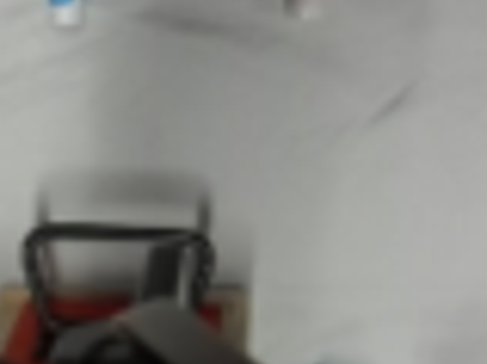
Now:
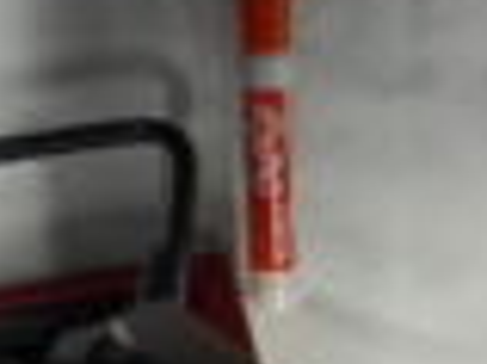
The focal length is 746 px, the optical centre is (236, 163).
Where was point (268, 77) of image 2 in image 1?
out of view
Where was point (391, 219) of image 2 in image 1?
out of view
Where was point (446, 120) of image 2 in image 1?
out of view
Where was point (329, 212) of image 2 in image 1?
out of view
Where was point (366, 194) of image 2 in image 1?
out of view
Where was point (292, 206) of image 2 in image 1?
out of view
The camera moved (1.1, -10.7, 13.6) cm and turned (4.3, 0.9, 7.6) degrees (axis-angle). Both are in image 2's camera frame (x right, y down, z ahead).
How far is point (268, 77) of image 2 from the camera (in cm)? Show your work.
Same point in image 1: out of view, so can't triangulate
Estimated depth: about 25.5 cm
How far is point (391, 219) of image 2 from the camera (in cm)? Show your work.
Same point in image 1: out of view, so can't triangulate
Estimated depth: about 28.9 cm
